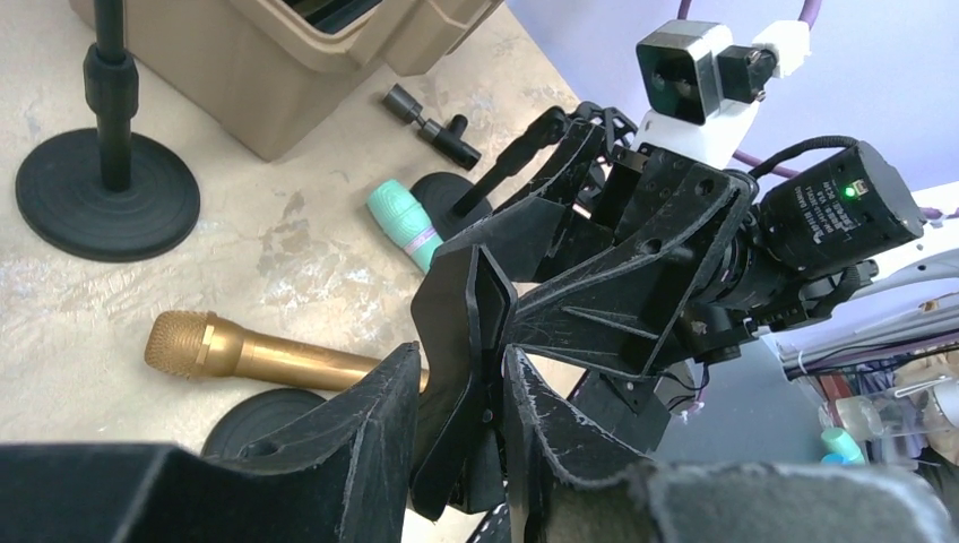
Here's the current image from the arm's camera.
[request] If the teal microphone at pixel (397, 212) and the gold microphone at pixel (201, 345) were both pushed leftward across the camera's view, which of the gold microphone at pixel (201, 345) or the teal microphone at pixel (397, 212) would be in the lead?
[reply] the gold microphone
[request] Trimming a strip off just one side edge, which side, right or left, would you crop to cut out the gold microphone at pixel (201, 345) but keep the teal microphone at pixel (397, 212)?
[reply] left
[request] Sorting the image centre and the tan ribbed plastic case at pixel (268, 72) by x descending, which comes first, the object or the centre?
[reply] the centre
